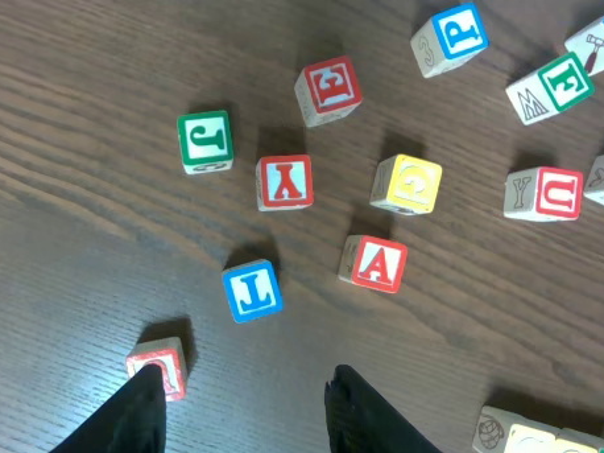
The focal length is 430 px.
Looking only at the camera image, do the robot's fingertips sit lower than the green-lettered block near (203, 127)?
Yes.
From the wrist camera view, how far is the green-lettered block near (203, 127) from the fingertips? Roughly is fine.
Approximately 186 millimeters.
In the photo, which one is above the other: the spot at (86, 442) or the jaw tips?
The jaw tips.
